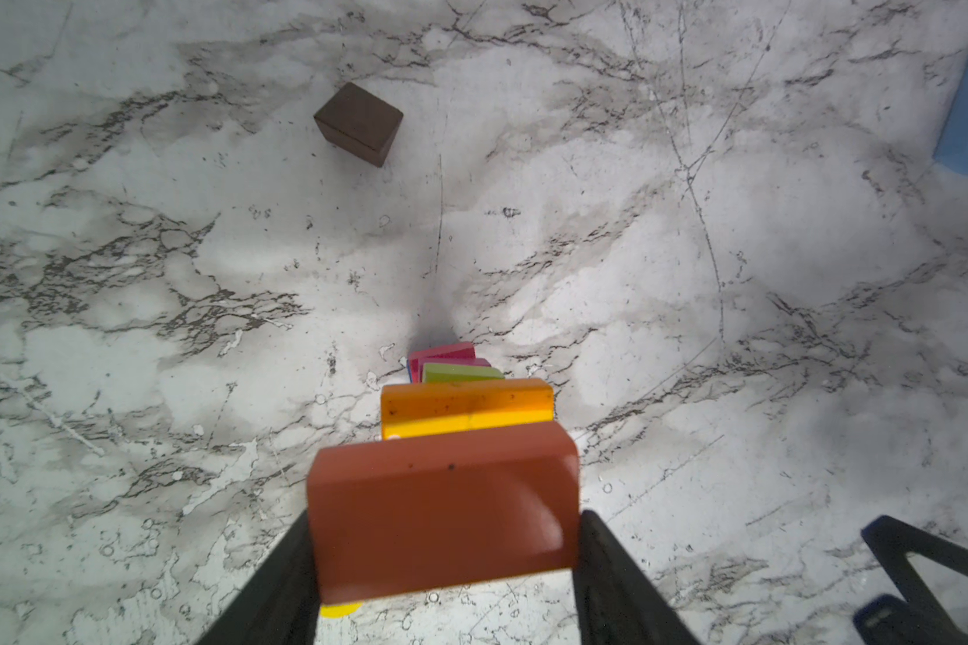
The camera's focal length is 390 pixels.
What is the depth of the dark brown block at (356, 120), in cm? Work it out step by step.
Real size ≈ 3.1 cm
Edges: (325, 104), (393, 140)
Size in pixels = √((393 - 325)² + (140 - 104)²) = 77 px
Distance = focal length · real size / size in pixels = 390 · 3.1 / 77 = 15.7 cm
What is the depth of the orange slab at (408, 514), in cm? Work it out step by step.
Real size ≈ 6.0 cm
Edges: (310, 529), (578, 490)
Size in pixels = √((578 - 310)² + (529 - 490)²) = 271 px
Distance = focal length · real size / size in pixels = 390 · 6.0 / 271 = 8.6 cm
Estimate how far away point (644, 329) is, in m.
0.216
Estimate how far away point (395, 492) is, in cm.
8.5
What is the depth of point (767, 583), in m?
0.242
